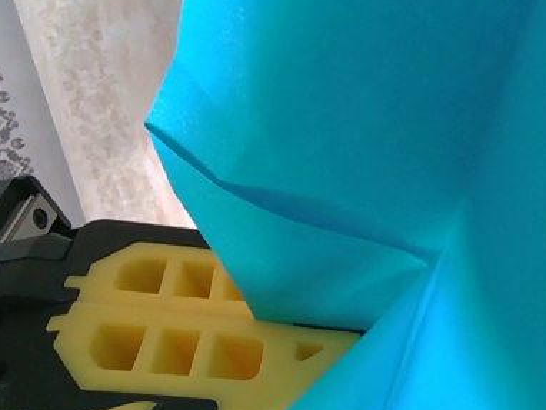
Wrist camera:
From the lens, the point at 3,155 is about 73.6 centimeters away.
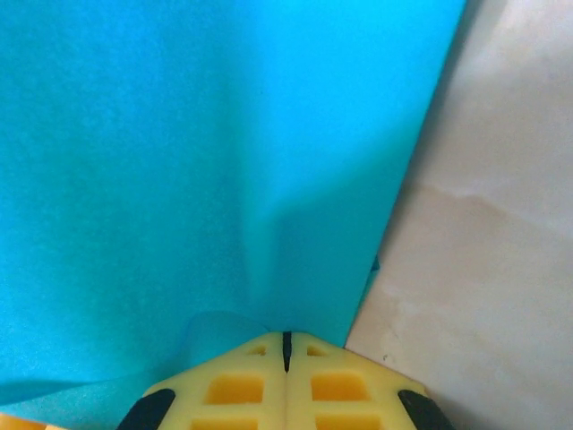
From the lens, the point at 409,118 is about 5.2 centimeters away.
